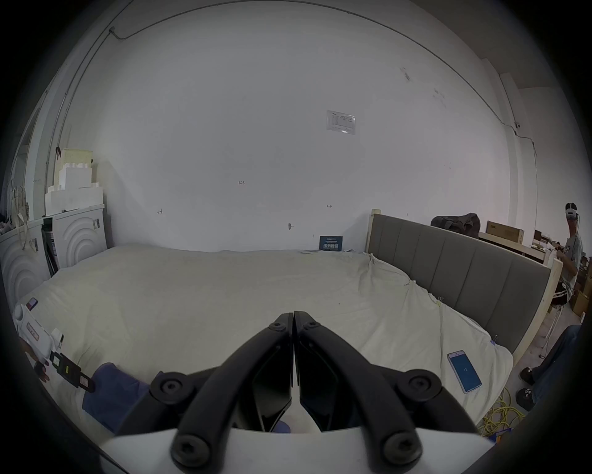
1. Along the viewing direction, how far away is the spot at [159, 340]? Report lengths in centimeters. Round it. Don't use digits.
thirty-three centimetres
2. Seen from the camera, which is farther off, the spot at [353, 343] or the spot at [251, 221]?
the spot at [251, 221]
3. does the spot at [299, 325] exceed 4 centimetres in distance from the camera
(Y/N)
Y
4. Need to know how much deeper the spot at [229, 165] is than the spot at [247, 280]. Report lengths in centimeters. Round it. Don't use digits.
thirty-one centimetres
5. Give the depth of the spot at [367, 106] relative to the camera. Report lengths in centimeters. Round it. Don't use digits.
one hundred six centimetres
